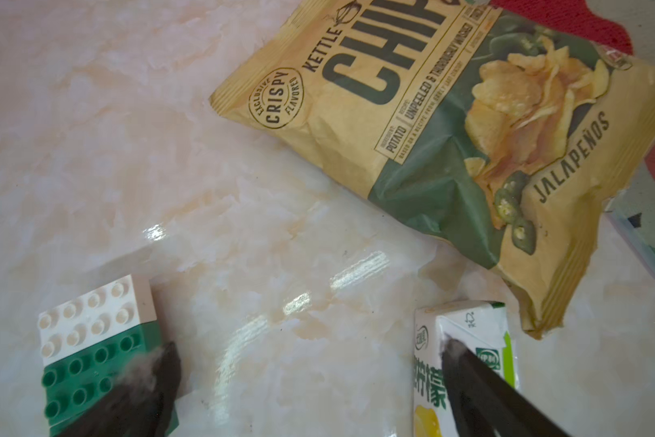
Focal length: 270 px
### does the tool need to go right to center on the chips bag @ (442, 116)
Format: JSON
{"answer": true}

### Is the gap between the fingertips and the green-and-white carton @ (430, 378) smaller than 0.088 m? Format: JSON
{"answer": false}

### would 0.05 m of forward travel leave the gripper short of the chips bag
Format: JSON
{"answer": true}

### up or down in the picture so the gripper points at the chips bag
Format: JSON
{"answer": "up"}

